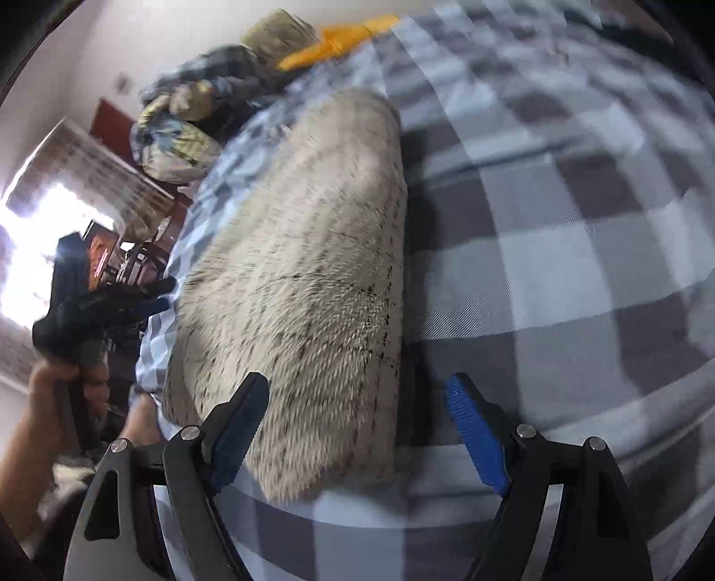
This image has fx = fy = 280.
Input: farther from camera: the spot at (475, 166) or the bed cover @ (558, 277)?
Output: The farther one is the spot at (475, 166).
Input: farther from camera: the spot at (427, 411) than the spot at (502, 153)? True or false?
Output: False.
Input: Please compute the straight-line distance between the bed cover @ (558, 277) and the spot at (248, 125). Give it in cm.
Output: I get 99.0 centimetres.
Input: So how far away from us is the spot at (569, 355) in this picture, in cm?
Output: I'd estimate 11.9 centimetres.
